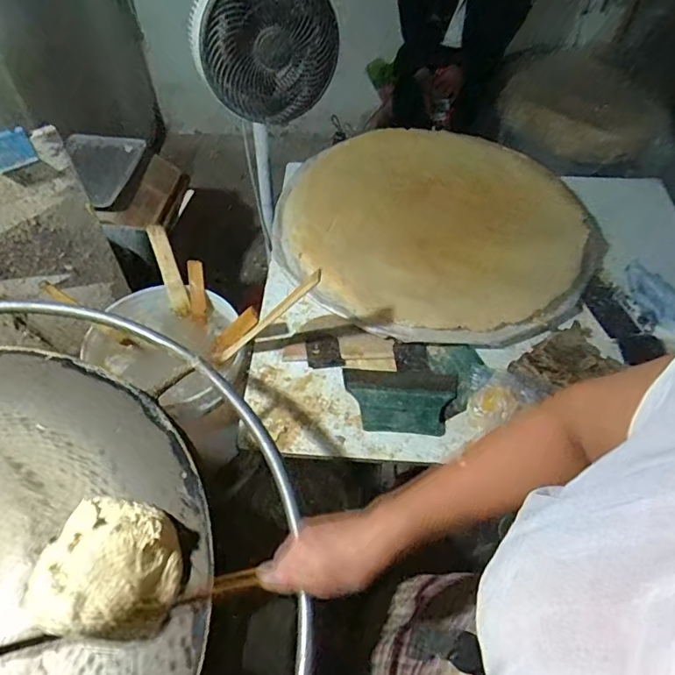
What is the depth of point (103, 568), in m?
0.45
